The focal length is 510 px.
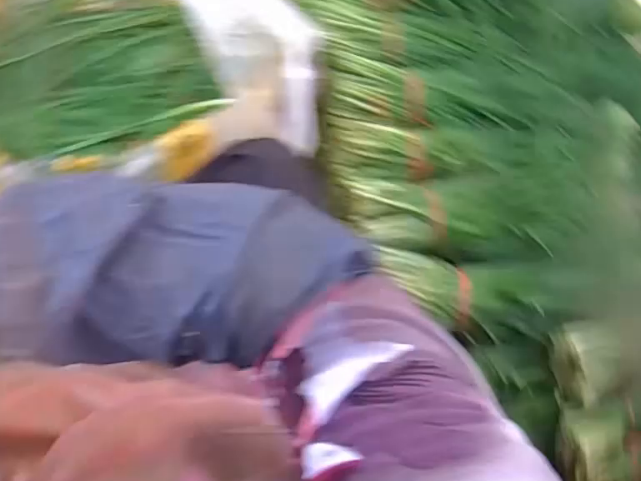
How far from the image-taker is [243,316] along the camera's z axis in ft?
0.798

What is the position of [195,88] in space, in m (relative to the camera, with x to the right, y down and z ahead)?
(-0.154, -0.194, 0.619)

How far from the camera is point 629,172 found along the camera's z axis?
0.814 metres

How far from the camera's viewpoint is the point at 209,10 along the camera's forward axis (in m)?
0.523

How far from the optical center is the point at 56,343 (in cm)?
20.7

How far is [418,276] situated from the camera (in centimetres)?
64.7

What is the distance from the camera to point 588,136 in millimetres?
812

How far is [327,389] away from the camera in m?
0.213

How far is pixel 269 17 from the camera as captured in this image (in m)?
0.530

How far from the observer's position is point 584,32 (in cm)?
91.3
